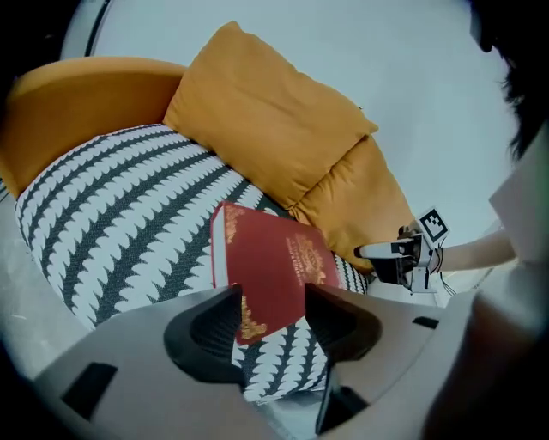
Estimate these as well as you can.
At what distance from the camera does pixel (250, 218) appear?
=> approximately 19 cm
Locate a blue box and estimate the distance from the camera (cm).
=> no blue box in this image
